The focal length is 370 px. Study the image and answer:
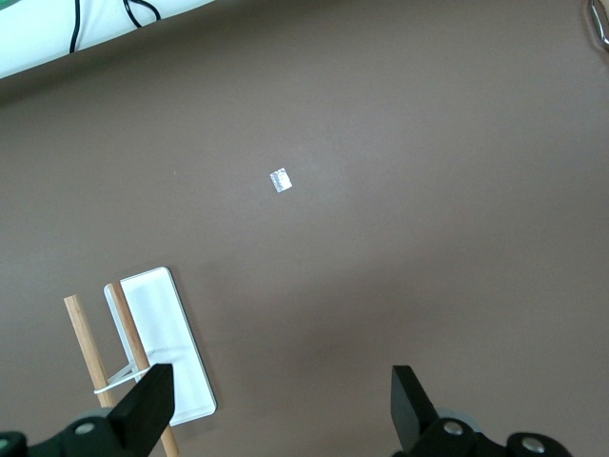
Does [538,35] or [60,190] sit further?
[60,190]

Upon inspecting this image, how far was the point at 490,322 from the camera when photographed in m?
0.550

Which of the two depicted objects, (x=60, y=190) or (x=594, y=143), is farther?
(x=60, y=190)

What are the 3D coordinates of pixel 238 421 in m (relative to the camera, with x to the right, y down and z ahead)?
(-0.108, 0.295, 0.574)

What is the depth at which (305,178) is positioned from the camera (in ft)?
1.823

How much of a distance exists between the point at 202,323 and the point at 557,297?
0.537 m

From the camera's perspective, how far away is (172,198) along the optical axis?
567 mm

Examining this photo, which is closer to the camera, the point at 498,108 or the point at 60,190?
the point at 498,108

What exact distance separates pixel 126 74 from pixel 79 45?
8.6 centimetres

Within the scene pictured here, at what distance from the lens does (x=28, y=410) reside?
59.0 centimetres

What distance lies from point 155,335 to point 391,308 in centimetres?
36.6

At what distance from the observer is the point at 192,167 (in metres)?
0.563

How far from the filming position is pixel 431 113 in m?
0.543

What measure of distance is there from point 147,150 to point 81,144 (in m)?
0.108

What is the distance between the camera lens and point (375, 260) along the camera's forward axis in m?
0.555

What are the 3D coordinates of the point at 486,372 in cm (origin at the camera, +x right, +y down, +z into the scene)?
(27.1, 21.1, 55.3)

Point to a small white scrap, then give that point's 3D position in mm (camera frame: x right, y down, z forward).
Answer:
(280,181), at (-41, -77, 558)

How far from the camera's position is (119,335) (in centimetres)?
57.9
